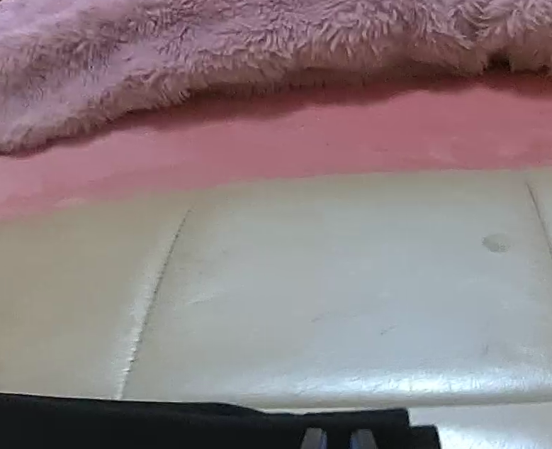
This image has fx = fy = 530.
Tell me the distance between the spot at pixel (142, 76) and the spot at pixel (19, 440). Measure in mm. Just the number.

264

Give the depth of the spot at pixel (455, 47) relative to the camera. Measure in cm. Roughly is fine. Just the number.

33

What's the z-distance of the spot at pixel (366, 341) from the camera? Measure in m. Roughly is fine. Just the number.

0.22

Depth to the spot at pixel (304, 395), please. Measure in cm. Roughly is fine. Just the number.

20

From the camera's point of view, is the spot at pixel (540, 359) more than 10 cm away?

yes

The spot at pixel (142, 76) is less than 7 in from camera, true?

no

